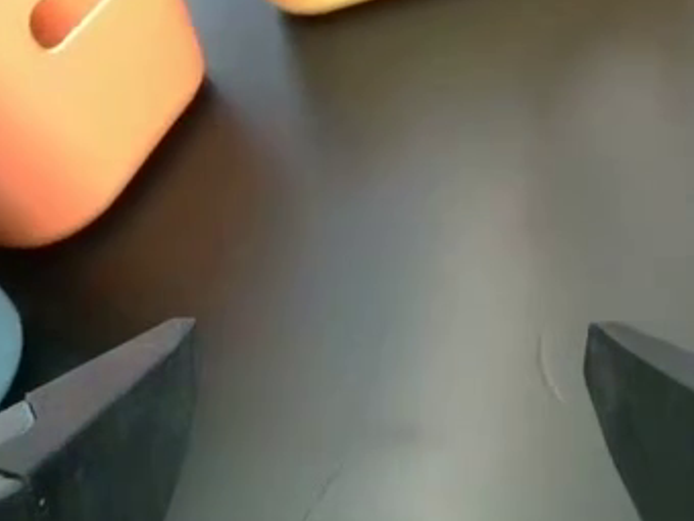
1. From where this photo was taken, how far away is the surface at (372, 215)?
It's about 26.6 centimetres away.
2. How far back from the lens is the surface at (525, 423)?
Depth: 19.4 centimetres.
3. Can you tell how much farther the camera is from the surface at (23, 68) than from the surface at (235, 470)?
Depth difference is 4.0 centimetres.
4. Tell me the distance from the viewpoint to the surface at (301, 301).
I'd estimate 24.9 centimetres.
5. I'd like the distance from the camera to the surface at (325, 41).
Approximately 36.1 centimetres.
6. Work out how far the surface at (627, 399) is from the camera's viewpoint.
I'd estimate 9.5 centimetres.
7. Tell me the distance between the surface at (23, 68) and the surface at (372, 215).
It's about 14.9 centimetres.
